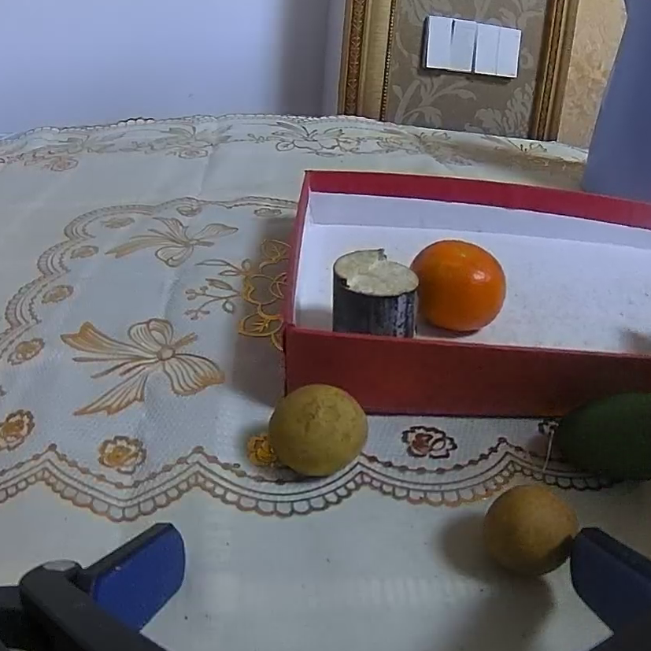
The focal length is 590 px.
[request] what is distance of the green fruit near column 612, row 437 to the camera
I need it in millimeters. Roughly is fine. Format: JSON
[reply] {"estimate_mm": 182}
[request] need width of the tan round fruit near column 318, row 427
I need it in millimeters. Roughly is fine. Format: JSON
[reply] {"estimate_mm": 29}
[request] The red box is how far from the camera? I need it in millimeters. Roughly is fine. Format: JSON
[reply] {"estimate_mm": 330}
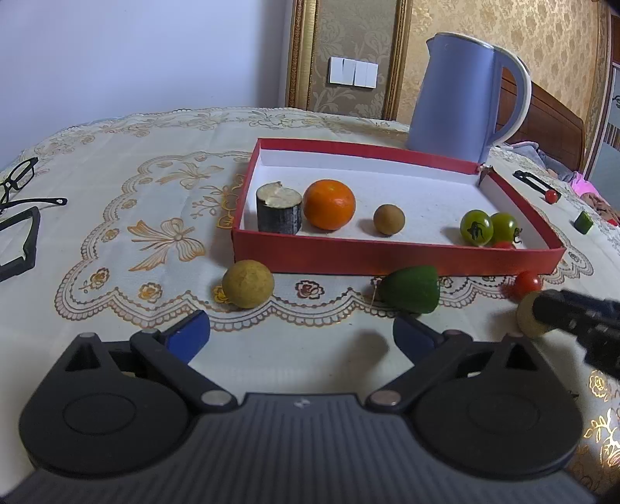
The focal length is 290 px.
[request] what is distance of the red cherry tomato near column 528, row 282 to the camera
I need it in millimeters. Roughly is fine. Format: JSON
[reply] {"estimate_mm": 179}
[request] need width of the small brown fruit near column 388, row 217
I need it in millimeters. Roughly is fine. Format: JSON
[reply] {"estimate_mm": 26}
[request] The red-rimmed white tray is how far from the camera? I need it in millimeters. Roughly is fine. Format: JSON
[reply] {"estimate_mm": 326}
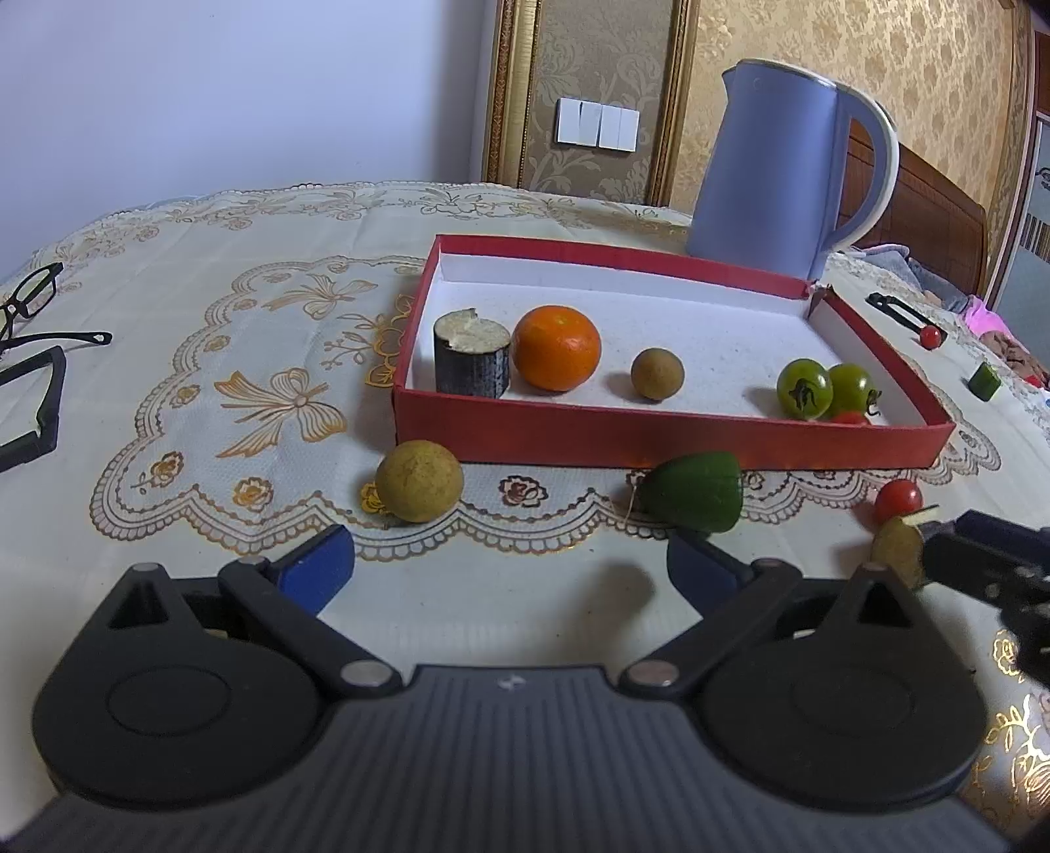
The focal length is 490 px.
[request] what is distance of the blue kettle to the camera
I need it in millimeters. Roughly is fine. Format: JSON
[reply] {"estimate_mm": 370}
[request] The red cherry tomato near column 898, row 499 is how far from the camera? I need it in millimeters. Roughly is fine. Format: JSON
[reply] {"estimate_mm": 172}
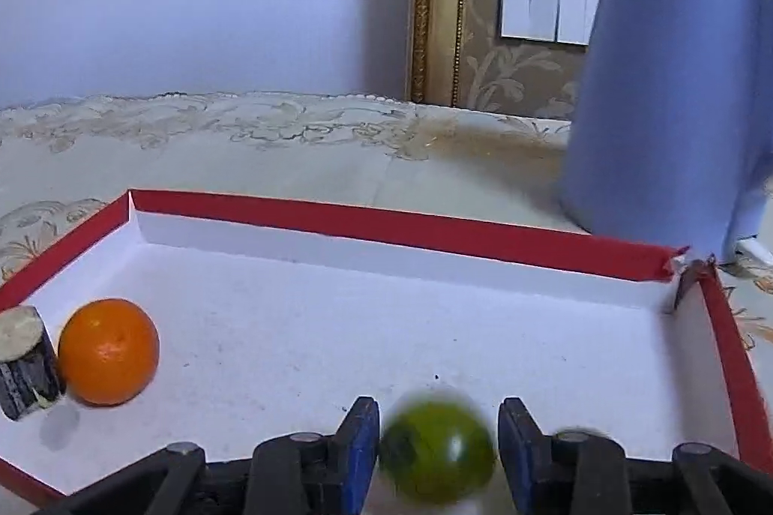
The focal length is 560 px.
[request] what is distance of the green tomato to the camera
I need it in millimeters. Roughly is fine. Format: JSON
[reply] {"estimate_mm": 135}
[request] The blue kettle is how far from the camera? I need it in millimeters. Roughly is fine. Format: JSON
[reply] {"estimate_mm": 297}
